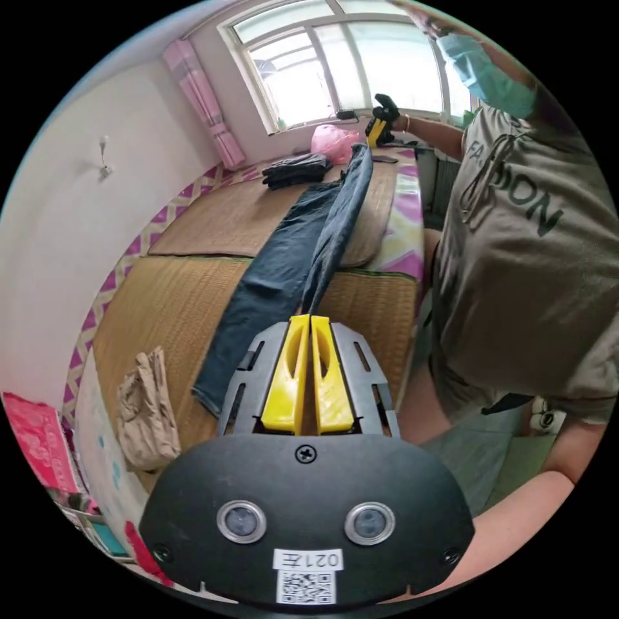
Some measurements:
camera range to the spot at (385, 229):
0.54 metres
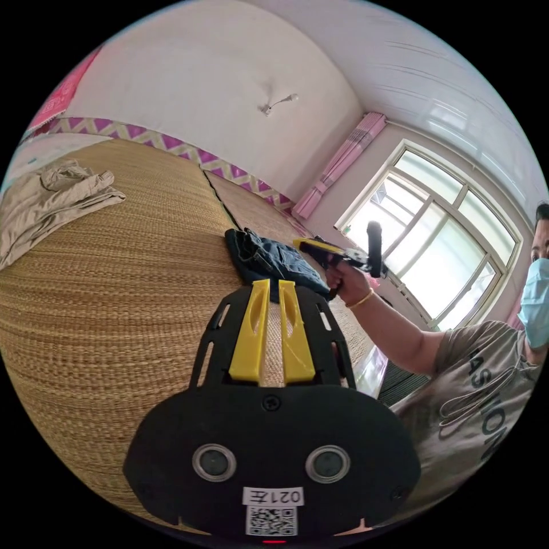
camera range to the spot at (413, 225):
1.36 metres
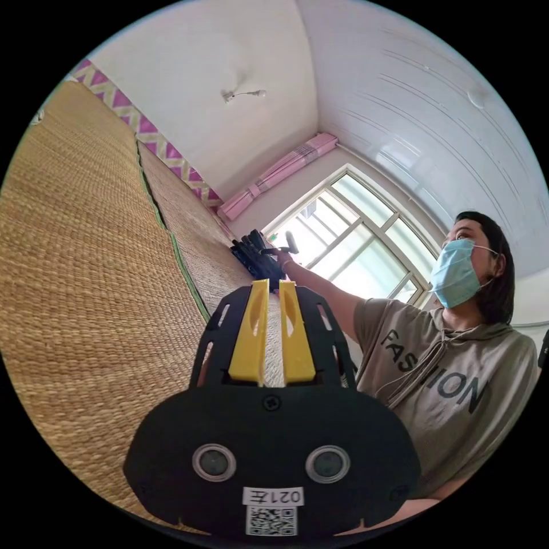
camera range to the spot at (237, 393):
0.05 metres
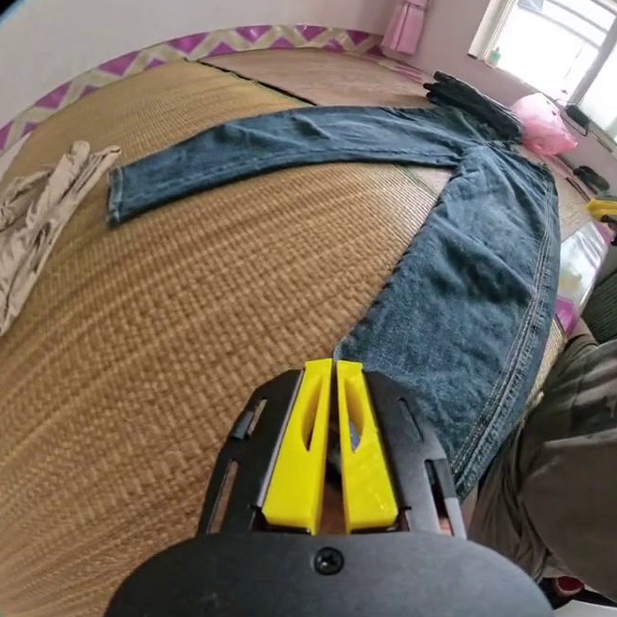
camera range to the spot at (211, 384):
0.21 metres
